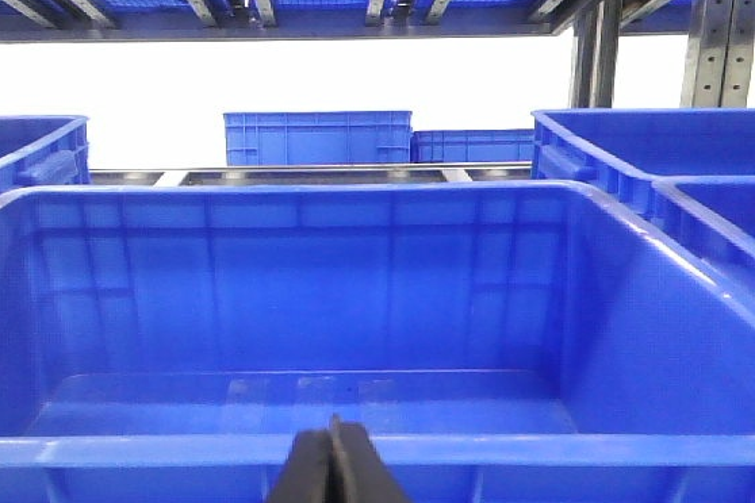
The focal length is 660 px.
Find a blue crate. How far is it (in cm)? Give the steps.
Position in the image: (359, 135)
Opposite edges: (226, 139), (409, 137)
Span in the image = sqrt((409 - 226)^2 + (139 - 137)^2) = 183 px
Physical span: about 40.1 cm
Depth = focal length * physical span / span in the image = 660 * 40.1 / 183 = 144.6 cm
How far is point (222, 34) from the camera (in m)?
1.94
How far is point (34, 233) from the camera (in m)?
0.49
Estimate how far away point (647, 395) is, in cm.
37.4
